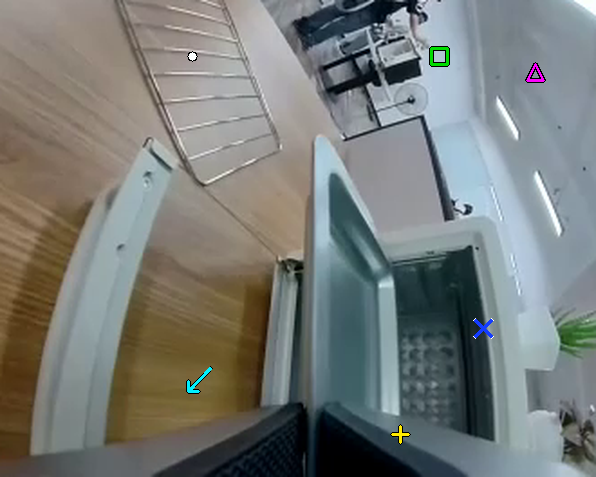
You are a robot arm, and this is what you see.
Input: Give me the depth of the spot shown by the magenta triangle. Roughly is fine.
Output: 3435 mm
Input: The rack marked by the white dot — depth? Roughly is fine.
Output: 296 mm
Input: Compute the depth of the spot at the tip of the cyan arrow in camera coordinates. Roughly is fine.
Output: 208 mm
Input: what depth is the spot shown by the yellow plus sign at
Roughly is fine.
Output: 68 mm
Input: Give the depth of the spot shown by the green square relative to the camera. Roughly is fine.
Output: 4427 mm
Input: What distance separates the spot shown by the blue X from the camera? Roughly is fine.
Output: 209 mm
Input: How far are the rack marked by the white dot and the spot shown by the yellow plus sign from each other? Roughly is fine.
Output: 395 mm
